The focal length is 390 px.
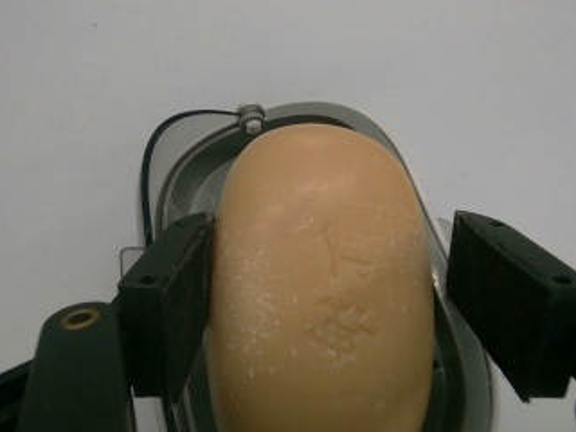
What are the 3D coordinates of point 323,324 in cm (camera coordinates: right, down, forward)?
(0.7, 2.1, 7.5)

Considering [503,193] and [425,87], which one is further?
[425,87]

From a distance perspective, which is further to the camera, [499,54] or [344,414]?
[499,54]

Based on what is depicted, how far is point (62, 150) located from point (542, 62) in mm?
265

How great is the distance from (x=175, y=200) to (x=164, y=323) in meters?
0.07

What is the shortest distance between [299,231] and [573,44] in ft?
0.83

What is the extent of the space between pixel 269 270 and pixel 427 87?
6.87 inches

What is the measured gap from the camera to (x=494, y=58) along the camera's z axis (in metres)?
0.23

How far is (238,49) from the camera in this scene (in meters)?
0.22

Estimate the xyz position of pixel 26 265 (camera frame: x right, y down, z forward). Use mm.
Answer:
(-105, 20, 157)

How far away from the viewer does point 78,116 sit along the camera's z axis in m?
0.19

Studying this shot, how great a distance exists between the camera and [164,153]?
0.12 m

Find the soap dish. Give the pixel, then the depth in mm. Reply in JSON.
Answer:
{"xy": [188, 162], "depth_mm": 138}

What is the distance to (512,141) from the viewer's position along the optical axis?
198 mm

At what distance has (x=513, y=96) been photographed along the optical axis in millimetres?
212

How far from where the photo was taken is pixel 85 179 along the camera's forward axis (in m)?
0.18

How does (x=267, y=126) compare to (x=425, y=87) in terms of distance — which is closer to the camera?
(x=267, y=126)

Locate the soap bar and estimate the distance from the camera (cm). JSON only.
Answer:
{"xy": [324, 278], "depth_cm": 7.8}

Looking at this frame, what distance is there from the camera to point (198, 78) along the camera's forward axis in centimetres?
20.7
